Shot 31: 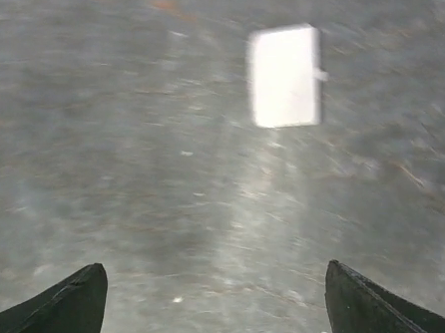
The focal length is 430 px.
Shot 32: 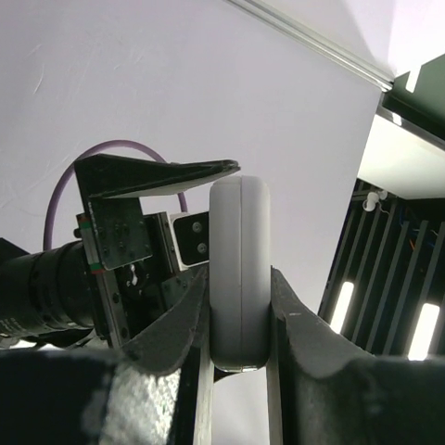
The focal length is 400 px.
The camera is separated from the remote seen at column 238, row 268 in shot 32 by 0.101 m.
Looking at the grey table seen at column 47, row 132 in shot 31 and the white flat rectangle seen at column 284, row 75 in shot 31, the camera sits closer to the white flat rectangle.
